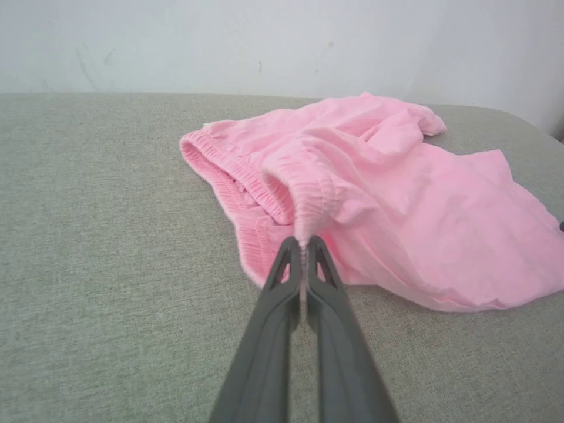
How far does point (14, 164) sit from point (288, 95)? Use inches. Roughly 17.8 inches in a straight line.
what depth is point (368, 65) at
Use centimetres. Depth: 57.2 centimetres.
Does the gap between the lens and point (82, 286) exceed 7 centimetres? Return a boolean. true
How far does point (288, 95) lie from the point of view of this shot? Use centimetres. About 57.4 centimetres.
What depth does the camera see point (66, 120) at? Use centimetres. Close to 27.5 centimetres.
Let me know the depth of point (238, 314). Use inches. Somewhere near 6.5 inches.
